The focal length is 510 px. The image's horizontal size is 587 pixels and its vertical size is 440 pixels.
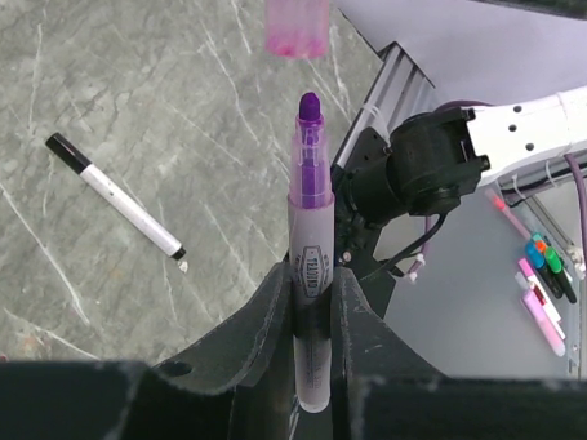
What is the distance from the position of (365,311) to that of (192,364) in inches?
1.59

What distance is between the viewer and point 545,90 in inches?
26.66

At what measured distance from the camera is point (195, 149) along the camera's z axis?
440mm

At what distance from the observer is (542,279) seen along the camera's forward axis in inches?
29.66

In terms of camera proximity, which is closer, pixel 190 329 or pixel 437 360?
pixel 190 329

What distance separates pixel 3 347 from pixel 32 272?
0.048 m

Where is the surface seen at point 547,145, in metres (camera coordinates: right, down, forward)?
(0.216, -0.064, 0.411)

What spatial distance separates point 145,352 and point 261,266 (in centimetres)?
12.5

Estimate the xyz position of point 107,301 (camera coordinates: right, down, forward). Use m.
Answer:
(-0.126, 0.055, 0.355)

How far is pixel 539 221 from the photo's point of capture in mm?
824

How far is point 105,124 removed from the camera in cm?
39.6

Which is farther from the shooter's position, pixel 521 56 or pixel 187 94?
pixel 521 56

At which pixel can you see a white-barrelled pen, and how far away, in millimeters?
[311,235], 118 millimeters

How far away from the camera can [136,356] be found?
1.162 feet

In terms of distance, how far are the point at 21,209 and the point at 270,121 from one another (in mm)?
245

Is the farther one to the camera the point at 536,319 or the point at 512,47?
the point at 536,319

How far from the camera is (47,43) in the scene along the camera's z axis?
389 millimetres

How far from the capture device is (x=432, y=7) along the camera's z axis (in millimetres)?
661
